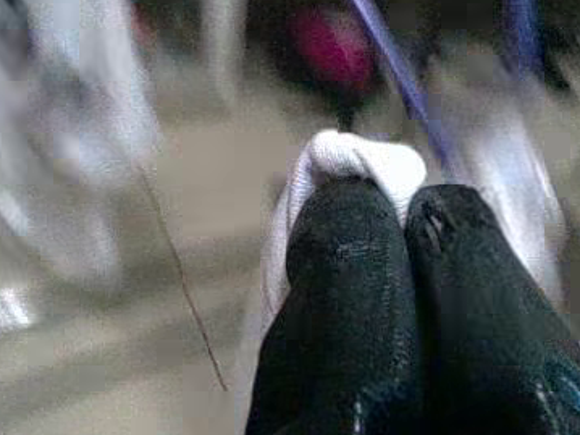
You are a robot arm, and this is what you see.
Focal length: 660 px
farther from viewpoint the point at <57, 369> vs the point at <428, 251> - The point at <57, 369>
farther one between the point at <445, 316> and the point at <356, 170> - The point at <356, 170>
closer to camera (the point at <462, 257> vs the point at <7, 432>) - The point at <462, 257>
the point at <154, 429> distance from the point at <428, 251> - 35.9 in
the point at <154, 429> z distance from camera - 36.4 in
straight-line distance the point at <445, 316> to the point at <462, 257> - 0.3 in
